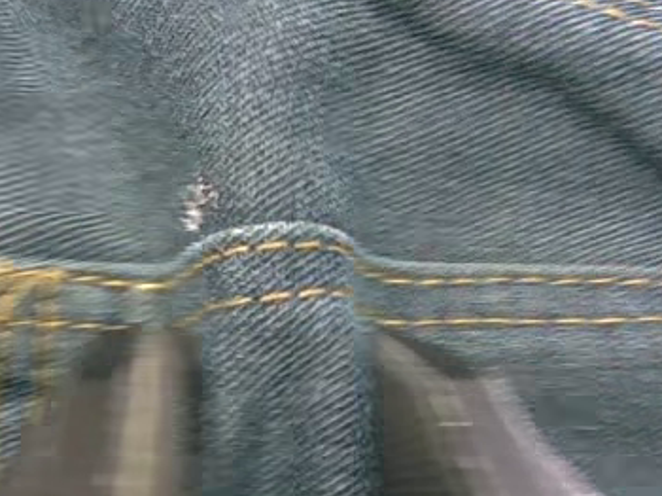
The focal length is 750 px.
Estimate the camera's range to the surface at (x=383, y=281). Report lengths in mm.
Roughly 110 millimeters.

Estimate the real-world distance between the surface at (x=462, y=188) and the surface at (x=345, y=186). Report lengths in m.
Roughly 0.020 meters.

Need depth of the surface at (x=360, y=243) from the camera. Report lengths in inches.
Roughly 4.4 inches.

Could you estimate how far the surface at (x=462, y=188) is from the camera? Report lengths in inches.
Roughly 4.7 inches.

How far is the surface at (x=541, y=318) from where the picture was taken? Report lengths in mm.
Roughly 114 millimeters.

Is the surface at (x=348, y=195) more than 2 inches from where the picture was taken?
Yes.

